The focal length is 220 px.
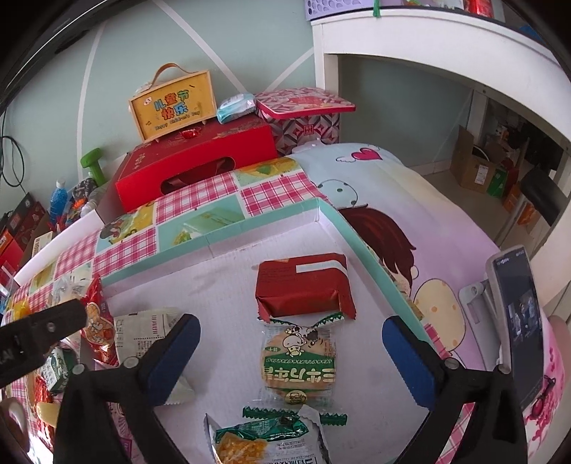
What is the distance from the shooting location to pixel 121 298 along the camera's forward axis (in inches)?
7.64

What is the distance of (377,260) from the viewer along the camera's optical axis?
160 mm

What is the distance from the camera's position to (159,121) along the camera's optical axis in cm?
38.5

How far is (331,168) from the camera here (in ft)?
0.983

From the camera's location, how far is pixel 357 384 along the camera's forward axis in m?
0.128

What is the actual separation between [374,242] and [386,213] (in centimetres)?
5.0

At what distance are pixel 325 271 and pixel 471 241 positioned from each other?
19.5cm

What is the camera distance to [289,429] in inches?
3.46

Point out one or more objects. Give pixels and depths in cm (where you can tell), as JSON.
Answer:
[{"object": "stand", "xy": [479, 321]}, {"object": "clear green-printed wrapper", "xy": [298, 361]}, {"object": "red foil packet", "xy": [303, 285], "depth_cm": 15.5}]

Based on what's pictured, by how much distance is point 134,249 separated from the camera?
0.774 feet

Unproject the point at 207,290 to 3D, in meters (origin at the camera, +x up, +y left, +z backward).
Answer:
(-0.036, 0.076, -0.193)

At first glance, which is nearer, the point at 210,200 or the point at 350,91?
the point at 210,200

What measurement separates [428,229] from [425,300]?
9.3 cm

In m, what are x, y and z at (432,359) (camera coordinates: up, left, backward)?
(-0.041, -0.054, -0.063)

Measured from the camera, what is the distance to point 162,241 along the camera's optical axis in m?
0.240

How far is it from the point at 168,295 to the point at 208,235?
0.074 meters

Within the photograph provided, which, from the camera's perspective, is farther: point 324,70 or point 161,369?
point 324,70

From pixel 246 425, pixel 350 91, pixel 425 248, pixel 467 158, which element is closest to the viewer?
pixel 246 425
